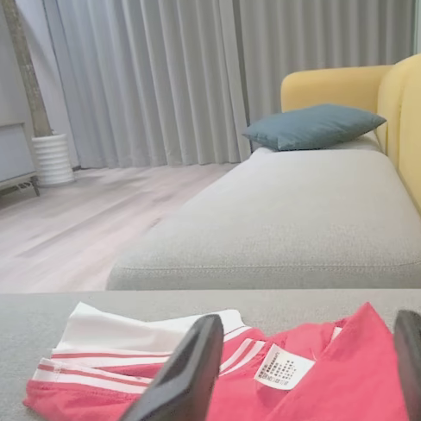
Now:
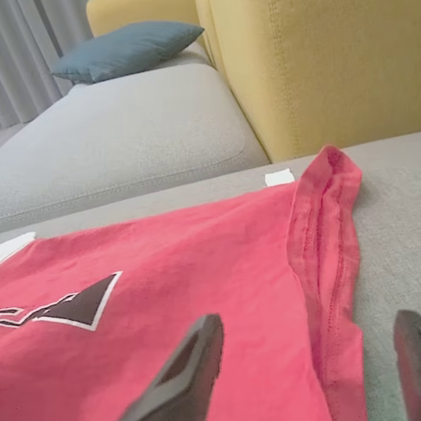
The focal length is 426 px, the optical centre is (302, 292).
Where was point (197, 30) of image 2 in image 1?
[379, 120]
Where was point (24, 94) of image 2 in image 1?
[208, 140]
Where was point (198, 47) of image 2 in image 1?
[374, 133]
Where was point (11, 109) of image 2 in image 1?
[194, 151]
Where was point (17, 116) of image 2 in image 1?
[197, 157]
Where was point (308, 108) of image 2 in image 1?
out of view
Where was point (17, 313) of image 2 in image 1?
hidden
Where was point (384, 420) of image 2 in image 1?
out of view
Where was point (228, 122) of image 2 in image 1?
[410, 223]
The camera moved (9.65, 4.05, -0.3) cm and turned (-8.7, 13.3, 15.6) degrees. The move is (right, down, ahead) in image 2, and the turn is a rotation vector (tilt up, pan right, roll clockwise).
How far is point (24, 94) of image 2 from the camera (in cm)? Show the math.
In image 1: (208, 140)
Lens distortion: too large to triangulate
Depth ≈ 319.1 cm
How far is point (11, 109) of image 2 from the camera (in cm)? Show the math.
In image 1: (194, 151)
Lens distortion: too large to triangulate
Depth ≈ 322.1 cm
